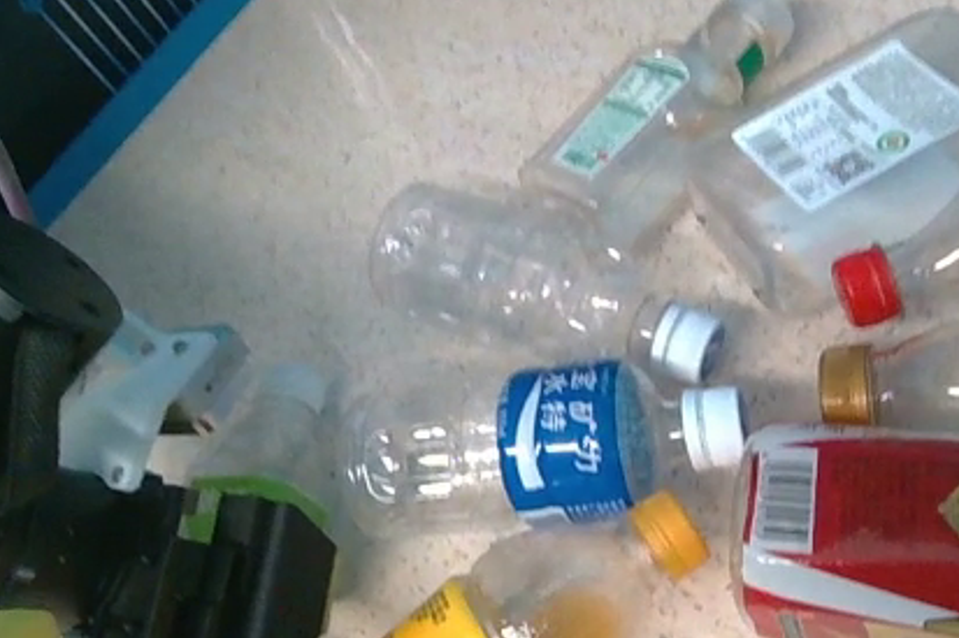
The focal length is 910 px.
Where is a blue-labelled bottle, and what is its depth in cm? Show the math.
Location: (484, 448)
Opposite edges: (339, 455), (744, 422)
Span in pixels = sqrt((744 - 339)^2 + (455 - 422)^2) = 406 px
Real span: about 15.8 cm
Depth = focal length * real span / span in pixels = 910 * 15.8 / 406 = 35.4 cm
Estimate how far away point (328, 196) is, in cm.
56.1
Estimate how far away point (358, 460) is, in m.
0.362
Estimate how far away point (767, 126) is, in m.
0.394
